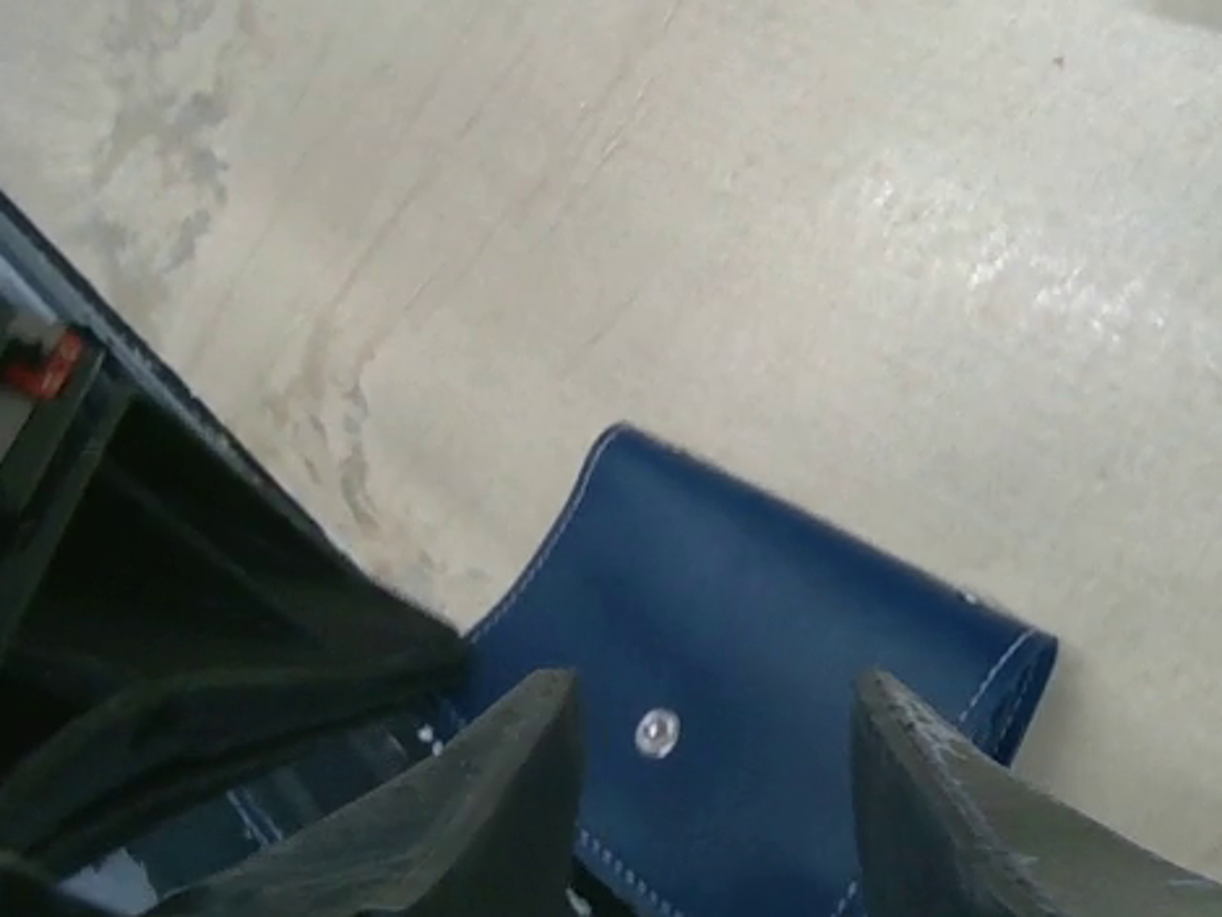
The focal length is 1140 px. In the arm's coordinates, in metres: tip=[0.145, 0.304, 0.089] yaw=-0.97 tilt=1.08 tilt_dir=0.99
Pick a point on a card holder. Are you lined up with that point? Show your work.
Card holder: pixel (717, 610)
Going straight down, the gripper lands at: (957, 694)
Error right in the picture ≈ -0.037 m
Error up in the picture ≈ 0.015 m
Picture right, in the arm's axes = (cos(yaw), sin(yaw)) = (cos(-0.97), sin(-0.97)) = (0.565, -0.825)
Picture up, in the arm's axes = (-sin(yaw), cos(yaw)) = (0.825, 0.565)
Move = error right · picture right + error up · picture up = -0.037 · (0.565, -0.825) + 0.015 · (0.825, 0.565) = (-0.009, 0.039) m
Target = tip + move = (0.145, 0.304) + (-0.009, 0.039) = (0.136, 0.343) m
Length of the move = √((-0.009)² + 0.039²) = 0.040 m
Lined up (within 0.02 m)? 0.040 ≥ 0.02, so no
